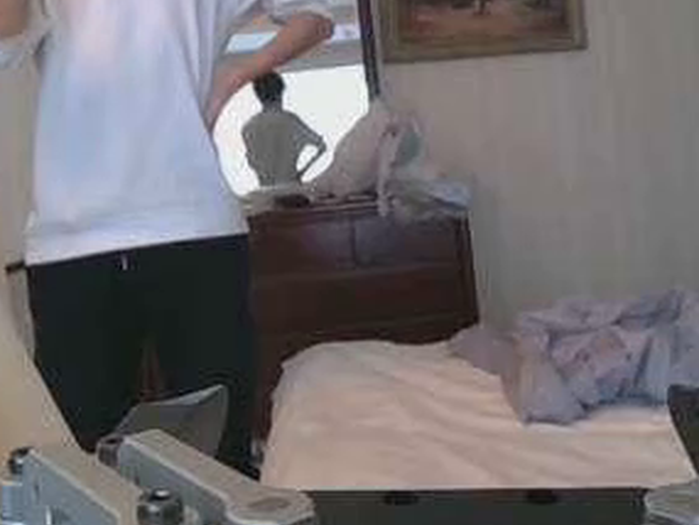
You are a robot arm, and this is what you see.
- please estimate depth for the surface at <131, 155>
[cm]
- 153.2 centimetres
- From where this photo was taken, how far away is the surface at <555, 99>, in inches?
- 146.4 inches
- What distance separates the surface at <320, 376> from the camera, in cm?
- 159.0 centimetres
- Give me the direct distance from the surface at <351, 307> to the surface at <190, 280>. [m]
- 1.715 metres
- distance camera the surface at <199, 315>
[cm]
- 159.5 centimetres
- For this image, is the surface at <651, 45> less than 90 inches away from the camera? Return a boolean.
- false
